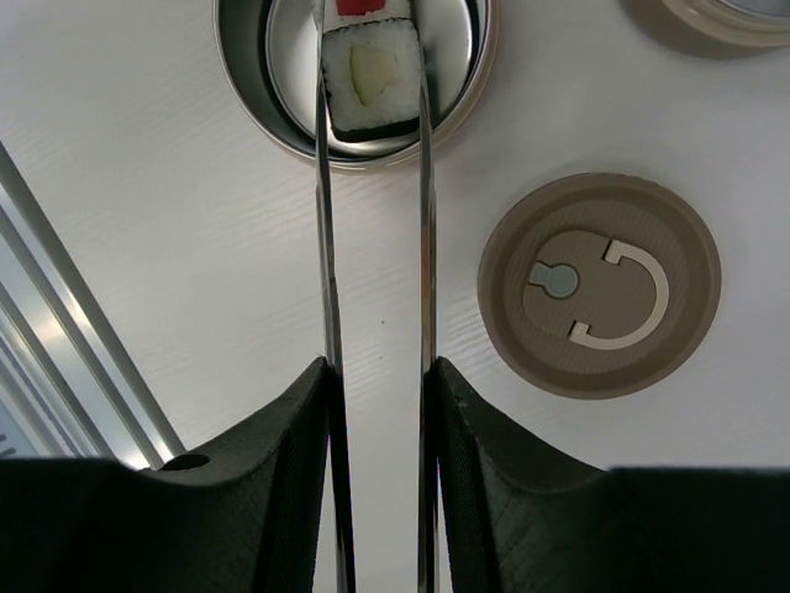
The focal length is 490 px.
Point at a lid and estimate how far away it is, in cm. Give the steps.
Pixel: (599, 283)
Opposite edges: (479, 286), (720, 286)
Span in the image = 720 - 479 = 241 px
Real span: about 11.6 cm
Depth = focal length * real span / span in the image = 490 * 11.6 / 241 = 23.6 cm
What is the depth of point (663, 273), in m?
0.235
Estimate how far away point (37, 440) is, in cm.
32.3
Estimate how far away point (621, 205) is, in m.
0.231
